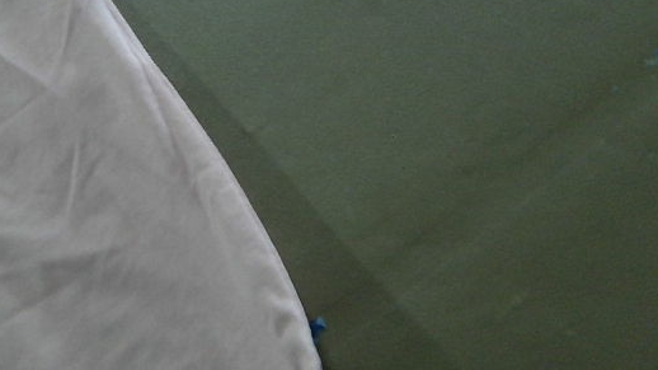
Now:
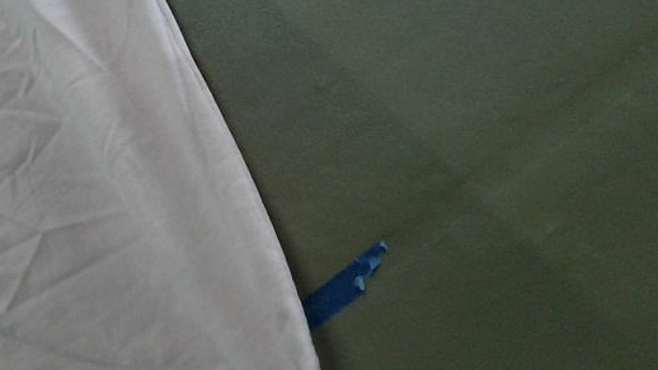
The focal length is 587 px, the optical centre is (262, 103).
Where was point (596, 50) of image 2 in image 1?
[563, 89]
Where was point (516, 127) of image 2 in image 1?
[474, 179]
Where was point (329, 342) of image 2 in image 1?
out of view
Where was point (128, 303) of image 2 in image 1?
out of view
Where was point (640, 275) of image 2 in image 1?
[622, 356]
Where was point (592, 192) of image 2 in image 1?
[563, 256]
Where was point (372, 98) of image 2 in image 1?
[308, 145]
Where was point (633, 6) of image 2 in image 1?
[603, 40]
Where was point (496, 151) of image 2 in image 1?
[451, 208]
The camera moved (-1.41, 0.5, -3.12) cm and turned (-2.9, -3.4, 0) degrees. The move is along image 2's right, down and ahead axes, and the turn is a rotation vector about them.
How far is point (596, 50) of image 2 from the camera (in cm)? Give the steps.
Same point in image 1: (563, 89)
Lens distortion: small
Corrected for the turn = (563, 89) rotated by (2.9, 3.4, 0) degrees = (609, 58)
Parallax in x = 609 - 596 = 13 px
Pixels from centre = 609 - 262 = 347 px
Depth = (focal length × move right - pixels from centre × move ahead) / parallax = (587 × (-1.41) - 347 × (-3.12)) / 13 = (-827.67 - (-1082.64)) / 13 = 254.97 / 13 = 19.6 cm
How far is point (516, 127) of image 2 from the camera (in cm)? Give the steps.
Same point in image 1: (474, 179)
Lens distortion: small
Corrected for the turn = (474, 179) rotated by (2.9, 3.4, 0) degrees = (513, 150)
Parallax in y = 150 - 127 = 23 px
Pixels from centre = 150 - 103 = 47 px
Depth = (focal length × move down - pixels from centre × move ahead) / parallax = (587 × 0.5 - 47 × (-3.12)) / 23 = (293.5 - (-146.64)) / 23 = 440.14 / 23 = 19.1 cm
